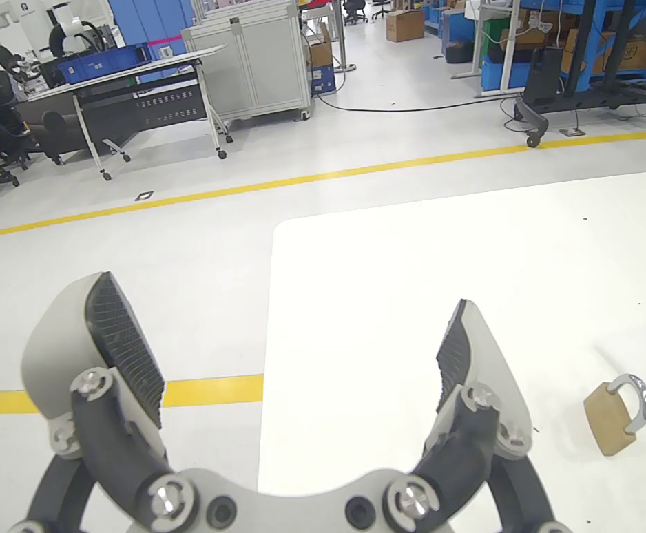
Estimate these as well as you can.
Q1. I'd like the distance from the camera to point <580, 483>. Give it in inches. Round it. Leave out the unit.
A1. 9

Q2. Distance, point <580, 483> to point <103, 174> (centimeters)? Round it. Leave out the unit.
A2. 335

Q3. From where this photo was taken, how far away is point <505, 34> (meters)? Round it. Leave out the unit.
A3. 2.84

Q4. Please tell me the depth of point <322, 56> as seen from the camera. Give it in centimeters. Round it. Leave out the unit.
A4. 349

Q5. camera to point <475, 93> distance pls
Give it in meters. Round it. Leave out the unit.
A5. 2.98

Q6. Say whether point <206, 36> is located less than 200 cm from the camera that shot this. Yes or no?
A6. no

